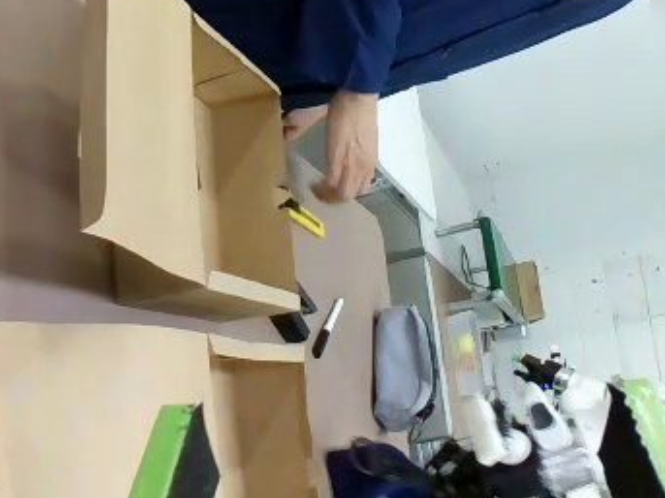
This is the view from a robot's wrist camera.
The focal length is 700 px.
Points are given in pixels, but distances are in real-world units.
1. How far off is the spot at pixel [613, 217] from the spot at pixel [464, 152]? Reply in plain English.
Taking depth into account, the spot at pixel [464, 152] and the spot at pixel [613, 217] are 0.91 meters apart.
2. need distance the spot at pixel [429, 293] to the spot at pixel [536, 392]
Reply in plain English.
Measured point to point, the spot at pixel [429, 293] and the spot at pixel [536, 392] are 1.45 meters apart.
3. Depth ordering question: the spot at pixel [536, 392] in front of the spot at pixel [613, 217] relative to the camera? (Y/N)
Y
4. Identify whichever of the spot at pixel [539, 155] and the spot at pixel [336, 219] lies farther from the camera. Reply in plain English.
Depth comparison of the spot at pixel [539, 155] and the spot at pixel [336, 219]: the farther is the spot at pixel [539, 155].
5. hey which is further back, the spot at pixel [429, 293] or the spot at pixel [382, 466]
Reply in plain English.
In terms of distance to the camera, between the spot at pixel [429, 293] and the spot at pixel [382, 466] the larger belongs to the spot at pixel [429, 293].
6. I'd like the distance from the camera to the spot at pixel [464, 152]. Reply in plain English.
The distance from the camera to the spot at pixel [464, 152] is 3.83 meters.
